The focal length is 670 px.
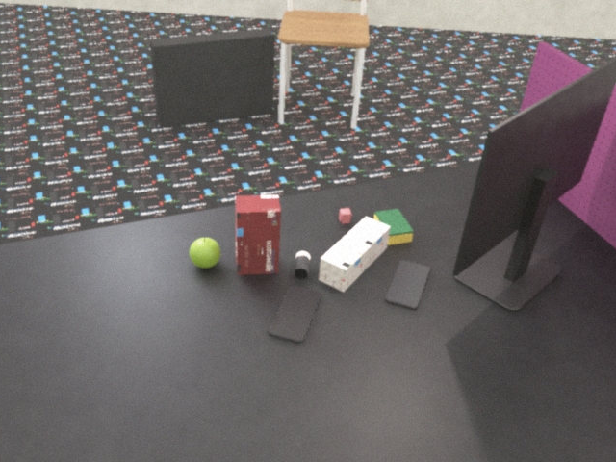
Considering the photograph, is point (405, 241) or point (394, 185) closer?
point (405, 241)

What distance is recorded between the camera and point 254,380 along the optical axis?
4.176 feet

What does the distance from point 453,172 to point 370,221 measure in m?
0.443

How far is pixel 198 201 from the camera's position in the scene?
2.886 m

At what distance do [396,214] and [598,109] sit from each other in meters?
0.504

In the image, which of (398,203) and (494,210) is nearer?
(494,210)

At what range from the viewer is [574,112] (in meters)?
1.380

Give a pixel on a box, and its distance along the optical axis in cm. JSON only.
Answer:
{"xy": [353, 253], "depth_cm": 149.6}

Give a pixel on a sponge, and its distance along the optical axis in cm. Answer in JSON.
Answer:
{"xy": [396, 225], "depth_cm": 164.3}

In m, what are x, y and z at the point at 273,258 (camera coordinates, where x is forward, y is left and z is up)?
(1.497, 0.076, -0.061)

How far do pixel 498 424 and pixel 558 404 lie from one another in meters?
0.135

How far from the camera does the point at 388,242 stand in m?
1.628

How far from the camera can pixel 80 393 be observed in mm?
1221

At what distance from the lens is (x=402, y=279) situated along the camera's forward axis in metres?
1.523

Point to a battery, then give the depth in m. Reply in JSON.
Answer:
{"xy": [301, 265], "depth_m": 1.504}

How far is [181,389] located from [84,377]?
188 mm

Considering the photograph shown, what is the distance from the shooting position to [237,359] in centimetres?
131.2

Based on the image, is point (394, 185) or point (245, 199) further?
point (394, 185)

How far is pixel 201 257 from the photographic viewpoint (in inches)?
58.46

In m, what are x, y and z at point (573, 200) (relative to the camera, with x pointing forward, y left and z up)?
(1.786, -0.690, 0.079)
